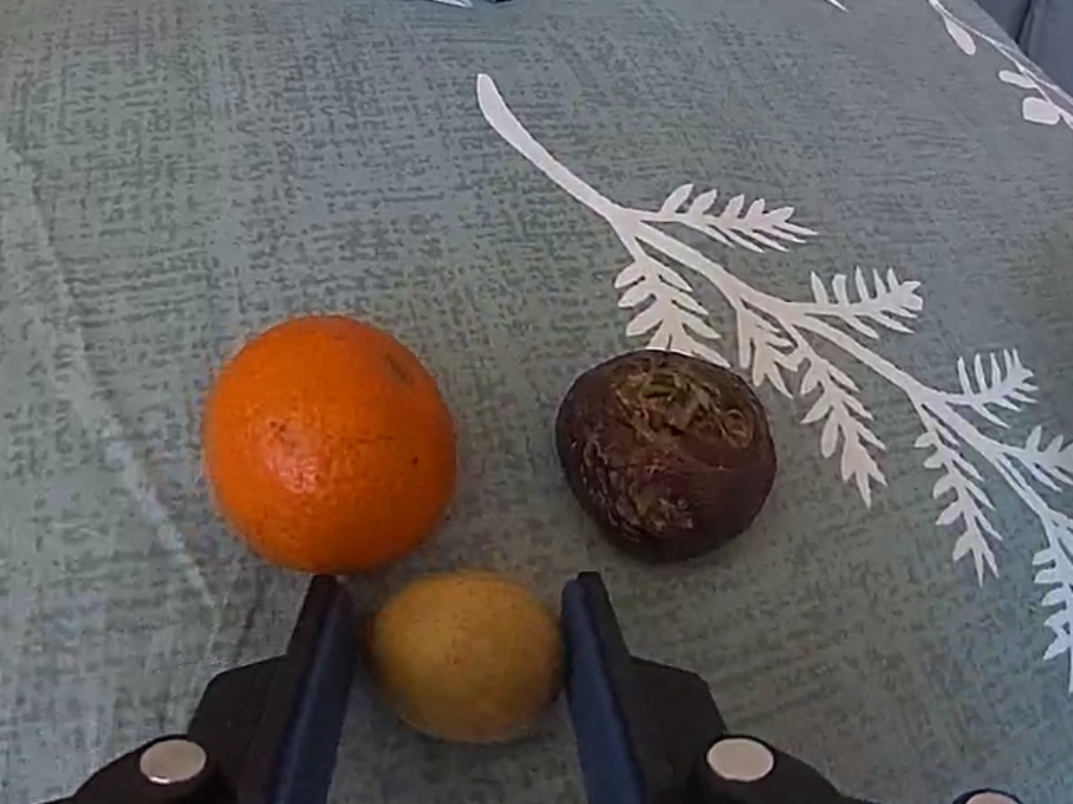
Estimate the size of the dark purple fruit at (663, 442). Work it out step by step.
Actual size ≈ 3.7 cm
Opposite edges: (620, 355), (717, 549)
Size in pixels = √((717 - 620)² + (549 - 355)²) = 217 px
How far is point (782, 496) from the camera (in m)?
0.16
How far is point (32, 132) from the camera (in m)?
0.18
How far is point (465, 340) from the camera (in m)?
0.16
